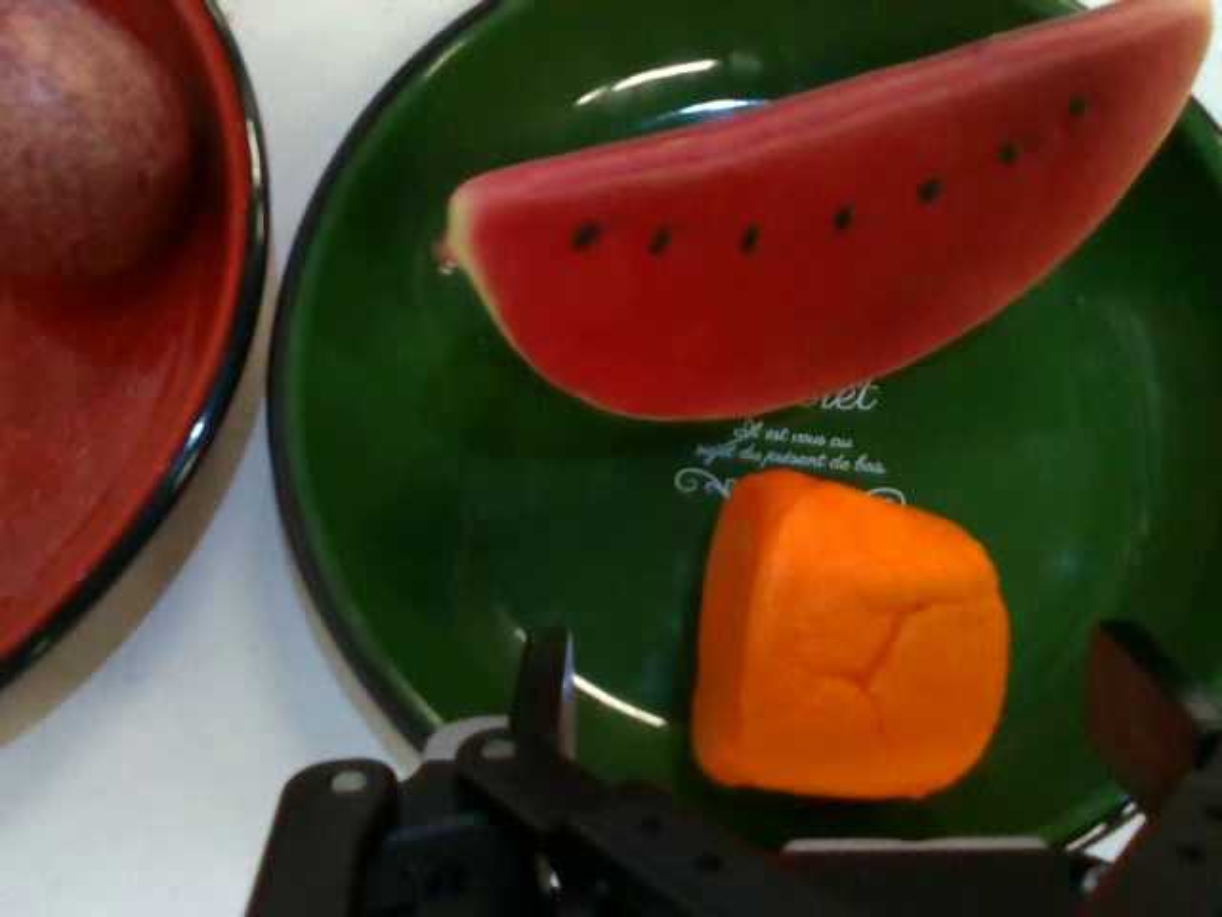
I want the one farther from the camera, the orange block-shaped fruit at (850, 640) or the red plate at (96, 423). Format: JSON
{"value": "red plate"}

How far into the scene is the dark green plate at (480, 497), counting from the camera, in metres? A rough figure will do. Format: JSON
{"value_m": 0.27}

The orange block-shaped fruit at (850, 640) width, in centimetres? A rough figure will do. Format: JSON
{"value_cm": 6}

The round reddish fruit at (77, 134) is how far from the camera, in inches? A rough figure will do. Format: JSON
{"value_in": 10}

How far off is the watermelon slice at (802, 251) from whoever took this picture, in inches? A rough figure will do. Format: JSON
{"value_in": 9}

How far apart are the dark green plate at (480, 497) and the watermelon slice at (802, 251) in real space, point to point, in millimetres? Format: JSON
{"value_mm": 94}

